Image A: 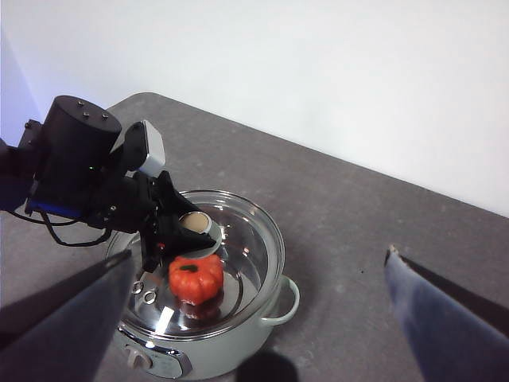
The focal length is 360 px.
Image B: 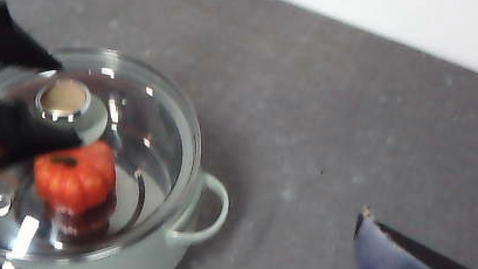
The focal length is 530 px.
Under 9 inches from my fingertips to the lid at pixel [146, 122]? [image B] no
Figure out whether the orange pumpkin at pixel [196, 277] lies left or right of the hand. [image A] left
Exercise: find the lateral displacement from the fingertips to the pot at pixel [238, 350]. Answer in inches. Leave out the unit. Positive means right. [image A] -1.1
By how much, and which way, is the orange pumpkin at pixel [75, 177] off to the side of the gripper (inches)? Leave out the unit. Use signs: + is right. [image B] -3.5
